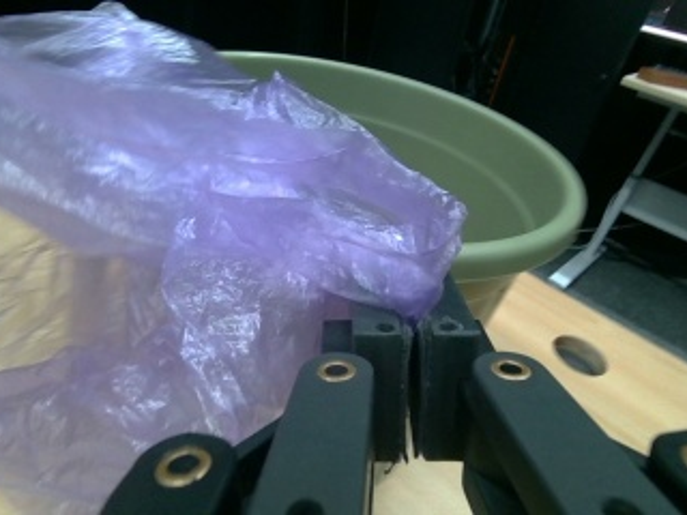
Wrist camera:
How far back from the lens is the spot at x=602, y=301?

Around 169 cm

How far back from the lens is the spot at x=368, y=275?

Around 9 cm

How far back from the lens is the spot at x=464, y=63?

Around 195 cm

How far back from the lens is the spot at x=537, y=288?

Around 50 cm

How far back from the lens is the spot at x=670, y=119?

Around 154 cm

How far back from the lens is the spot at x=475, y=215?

Around 29 cm

